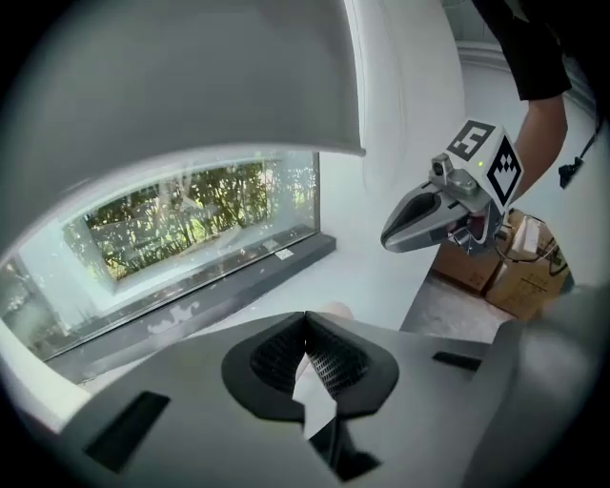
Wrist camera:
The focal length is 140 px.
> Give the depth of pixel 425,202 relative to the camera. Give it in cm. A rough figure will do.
15 centimeters
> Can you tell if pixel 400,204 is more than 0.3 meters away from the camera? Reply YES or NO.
NO
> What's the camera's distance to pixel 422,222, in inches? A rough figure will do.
5 inches
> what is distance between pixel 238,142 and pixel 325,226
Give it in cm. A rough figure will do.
41 centimeters
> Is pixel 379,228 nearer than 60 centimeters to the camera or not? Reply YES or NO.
YES
